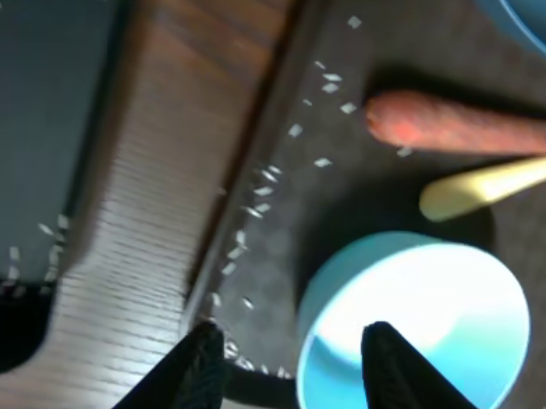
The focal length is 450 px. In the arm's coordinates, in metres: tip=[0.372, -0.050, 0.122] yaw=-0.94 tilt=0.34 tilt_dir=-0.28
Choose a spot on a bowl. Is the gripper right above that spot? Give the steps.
Bowl: at (425, 310)
Spot straight below the gripper: (214, 190)
Error right in the picture ≈ 0.116 m
Error up in the picture ≈ -0.076 m
Picture right, in the arm's axes = (cos(yaw), sin(yaw)) = (cos(-0.94), sin(-0.94)) = (0.590, -0.808)
Picture up, in the arm's axes = (-sin(yaw), cos(yaw)) = (0.808, 0.590)
Move = error right × picture right + error up × picture up = 0.116 × (0.590, -0.808) + (-0.076) × (0.808, 0.590) = (0.007, -0.139) m
Goal = tip + move = (0.372, -0.050) + (0.007, -0.139) = (0.379, -0.189) m
Length of the move = √(0.007² + (-0.139)²) = 0.139 m
Lined up (within 0.02 m)? 0.139 ≥ 0.02, so no
